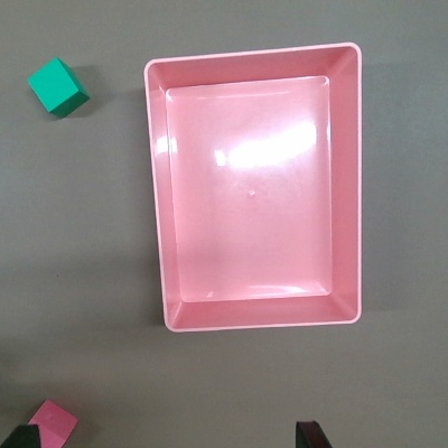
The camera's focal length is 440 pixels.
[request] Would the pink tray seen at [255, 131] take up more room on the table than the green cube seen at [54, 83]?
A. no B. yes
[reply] B
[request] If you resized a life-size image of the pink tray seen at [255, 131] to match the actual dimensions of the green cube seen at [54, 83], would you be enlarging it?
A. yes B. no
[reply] B
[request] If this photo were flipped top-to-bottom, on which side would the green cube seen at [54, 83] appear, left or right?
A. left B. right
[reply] A
